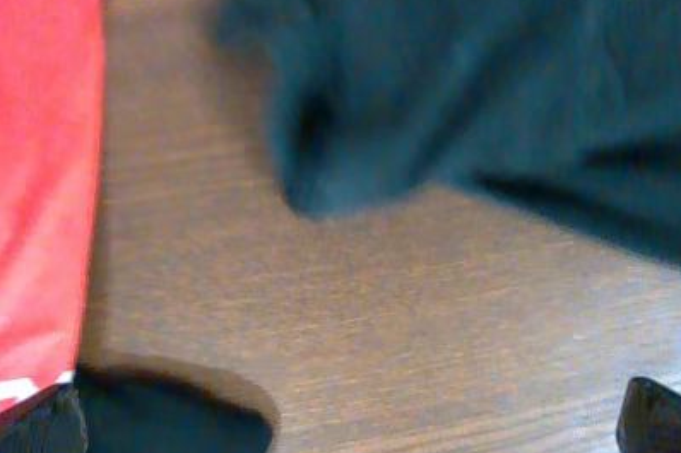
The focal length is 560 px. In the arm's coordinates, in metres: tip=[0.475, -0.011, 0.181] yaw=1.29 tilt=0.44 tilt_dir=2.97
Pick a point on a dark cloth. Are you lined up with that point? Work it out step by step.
Dark cloth: pixel (615, 69)
Where the gripper would land: (372, 272)
Error right in the image ~ 0.122 m
Error up in the image ~ 0.105 m
Image right, in the arm's axes = (cos(yaw), sin(yaw)) = (cos(1.29), sin(1.29)) = (0.277, 0.961)
Image up, in the arm's axes = (-sin(yaw), cos(yaw)) = (-0.961, 0.277)
Move = error right * image right + error up * image up = 0.122 * (0.277, 0.961) + 0.105 * (-0.961, 0.277) = (-0.067, 0.146) m
Target = tip + move = (0.475, -0.011) + (-0.067, 0.146) = (0.408, 0.135) m
Distance to move = sqrt((-0.067)**2 + 0.146**2) = 0.161 m
Lined up (within 0.02 m)? 0.161 >= 0.02, so no
